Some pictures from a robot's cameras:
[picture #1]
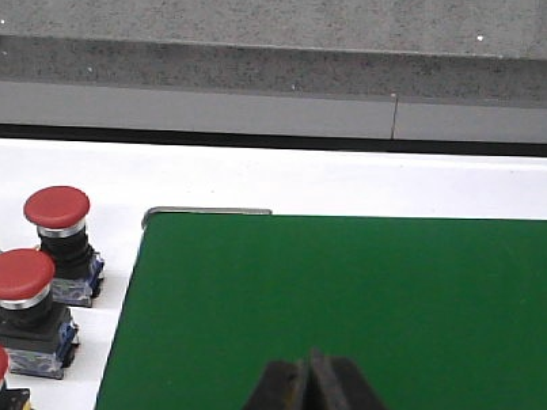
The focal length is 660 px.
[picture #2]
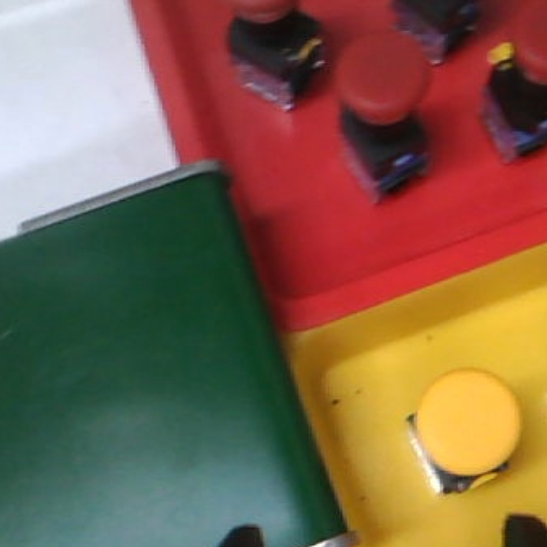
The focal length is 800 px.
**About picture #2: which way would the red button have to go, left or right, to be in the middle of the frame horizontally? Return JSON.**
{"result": "left"}

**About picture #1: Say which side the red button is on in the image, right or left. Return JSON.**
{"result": "left"}

